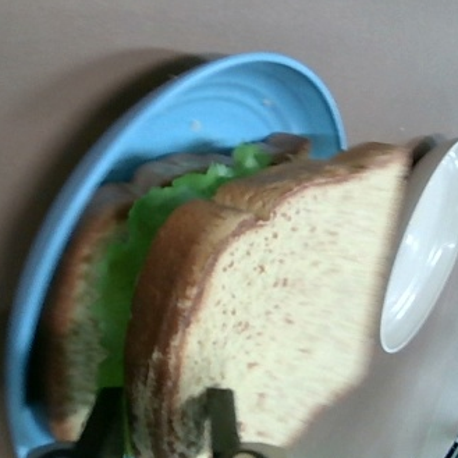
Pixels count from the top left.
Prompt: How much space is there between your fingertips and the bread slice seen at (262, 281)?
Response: 5 cm.

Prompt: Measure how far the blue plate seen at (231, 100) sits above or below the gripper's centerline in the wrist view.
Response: Up: 10 cm.

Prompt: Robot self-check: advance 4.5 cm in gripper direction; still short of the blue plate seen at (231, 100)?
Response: Yes.

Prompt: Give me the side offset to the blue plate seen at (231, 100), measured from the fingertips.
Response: Right: 2 cm.

